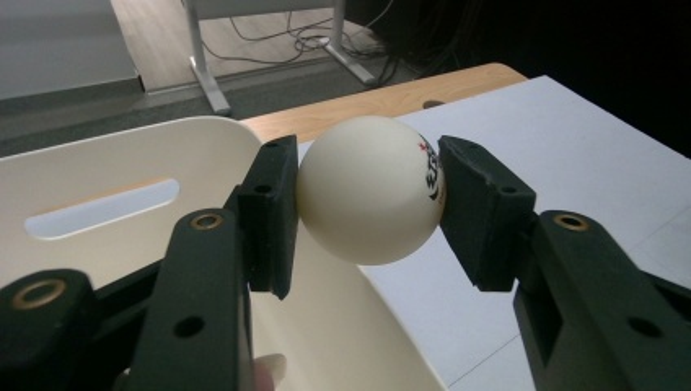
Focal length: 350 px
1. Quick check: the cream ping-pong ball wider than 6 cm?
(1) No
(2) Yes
(1) No
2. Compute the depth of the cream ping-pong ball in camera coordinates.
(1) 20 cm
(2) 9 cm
(2) 9 cm
